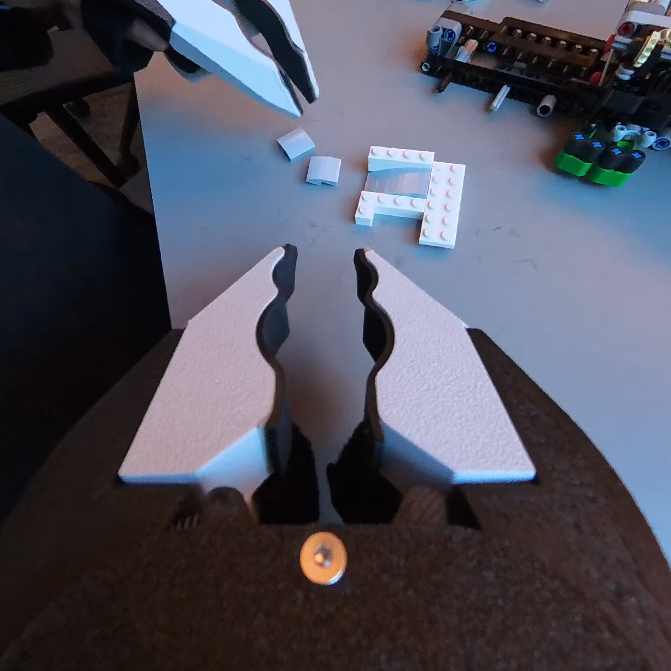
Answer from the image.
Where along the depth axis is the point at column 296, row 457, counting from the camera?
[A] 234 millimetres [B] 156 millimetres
B
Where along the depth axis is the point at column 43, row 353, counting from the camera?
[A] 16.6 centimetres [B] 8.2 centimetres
A
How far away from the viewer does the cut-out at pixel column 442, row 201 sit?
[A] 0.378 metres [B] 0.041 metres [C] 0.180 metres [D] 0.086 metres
C
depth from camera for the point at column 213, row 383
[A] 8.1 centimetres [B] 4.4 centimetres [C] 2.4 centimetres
A
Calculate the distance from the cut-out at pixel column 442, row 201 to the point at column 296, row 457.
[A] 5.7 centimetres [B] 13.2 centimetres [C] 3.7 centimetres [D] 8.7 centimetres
B
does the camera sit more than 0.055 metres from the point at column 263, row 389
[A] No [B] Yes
B
